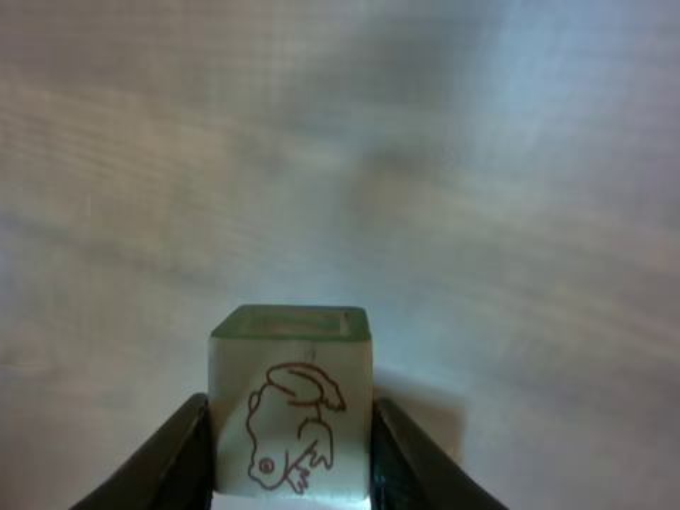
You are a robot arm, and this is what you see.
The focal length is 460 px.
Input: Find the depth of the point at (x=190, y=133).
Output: 197 mm
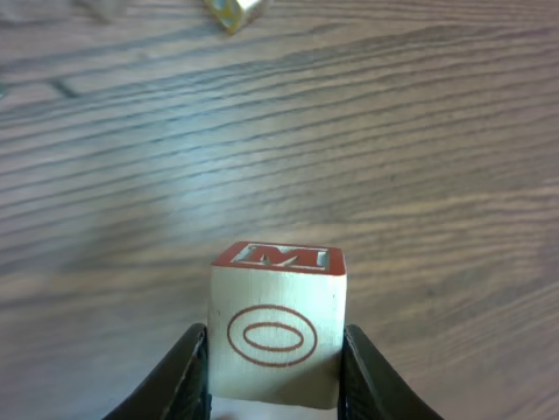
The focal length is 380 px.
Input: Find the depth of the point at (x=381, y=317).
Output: 244 mm
